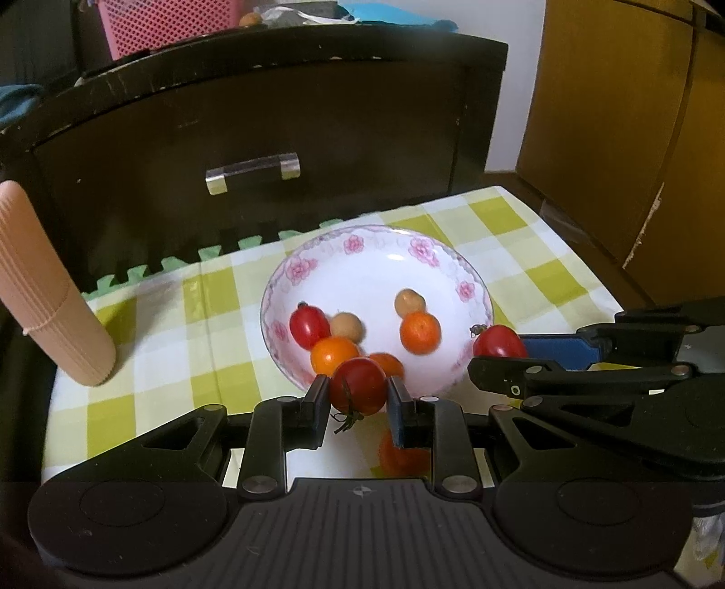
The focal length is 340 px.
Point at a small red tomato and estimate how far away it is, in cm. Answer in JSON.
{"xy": [308, 321], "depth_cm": 25.2}
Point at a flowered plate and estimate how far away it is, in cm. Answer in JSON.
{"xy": [356, 271], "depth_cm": 31.7}
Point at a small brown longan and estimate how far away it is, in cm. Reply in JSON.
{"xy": [408, 301], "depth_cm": 27.1}
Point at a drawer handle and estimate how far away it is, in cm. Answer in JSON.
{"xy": [260, 170], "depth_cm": 29.1}
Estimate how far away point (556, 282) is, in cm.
32.3
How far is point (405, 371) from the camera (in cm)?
25.7
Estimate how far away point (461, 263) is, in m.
0.293
